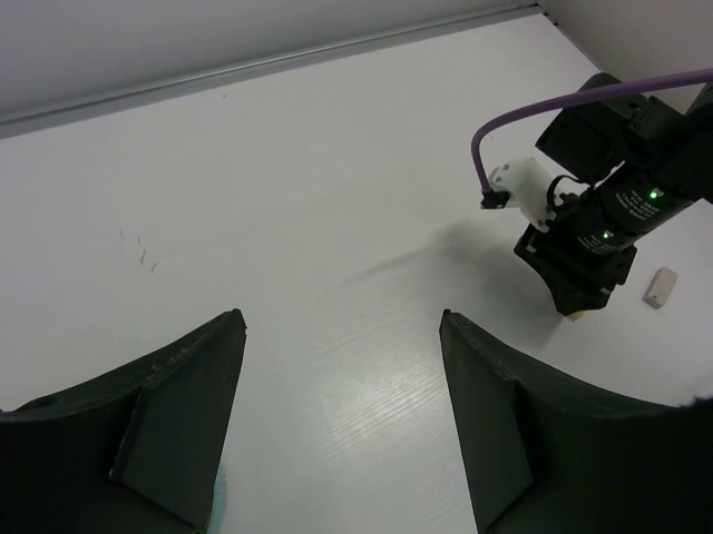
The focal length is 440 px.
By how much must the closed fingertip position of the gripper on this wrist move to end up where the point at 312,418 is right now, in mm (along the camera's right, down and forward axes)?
(-38, 122, 256)

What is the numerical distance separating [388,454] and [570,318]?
257 millimetres

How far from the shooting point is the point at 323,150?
1.837ft

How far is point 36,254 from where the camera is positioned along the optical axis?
0.445 m

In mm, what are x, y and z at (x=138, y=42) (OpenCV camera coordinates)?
(-284, -288, 552)

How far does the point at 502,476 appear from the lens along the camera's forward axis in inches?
3.45

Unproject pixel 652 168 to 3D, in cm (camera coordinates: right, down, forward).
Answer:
(20.8, -7.1, 30.8)

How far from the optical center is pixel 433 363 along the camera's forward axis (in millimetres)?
446

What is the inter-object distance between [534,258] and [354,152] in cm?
26.7

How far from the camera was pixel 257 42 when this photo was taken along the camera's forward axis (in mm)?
633

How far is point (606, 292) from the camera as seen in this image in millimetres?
405

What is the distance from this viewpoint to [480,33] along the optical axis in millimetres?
726

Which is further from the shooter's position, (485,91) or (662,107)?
(485,91)

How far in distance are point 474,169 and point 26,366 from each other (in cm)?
53.8

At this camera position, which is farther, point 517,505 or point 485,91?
point 485,91

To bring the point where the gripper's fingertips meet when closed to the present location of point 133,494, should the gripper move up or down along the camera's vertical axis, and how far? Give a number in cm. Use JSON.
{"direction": "down", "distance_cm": 2.3}

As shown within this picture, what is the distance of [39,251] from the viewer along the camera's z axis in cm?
44.7

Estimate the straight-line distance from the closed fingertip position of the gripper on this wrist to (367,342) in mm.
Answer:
303

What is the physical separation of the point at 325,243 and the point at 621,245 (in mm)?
290

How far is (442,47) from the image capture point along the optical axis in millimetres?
696

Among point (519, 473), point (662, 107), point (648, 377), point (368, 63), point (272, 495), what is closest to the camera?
point (519, 473)

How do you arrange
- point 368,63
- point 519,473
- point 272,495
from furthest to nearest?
1. point 368,63
2. point 272,495
3. point 519,473

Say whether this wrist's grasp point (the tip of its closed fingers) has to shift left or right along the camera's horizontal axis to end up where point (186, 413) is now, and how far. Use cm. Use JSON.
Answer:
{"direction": "left", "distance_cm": 3.4}

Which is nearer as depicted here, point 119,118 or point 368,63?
point 119,118

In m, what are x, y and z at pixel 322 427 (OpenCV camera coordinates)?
(-0.035, 0.148, 0.403)

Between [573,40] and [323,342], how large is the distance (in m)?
0.745

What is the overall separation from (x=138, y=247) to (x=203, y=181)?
0.352 feet
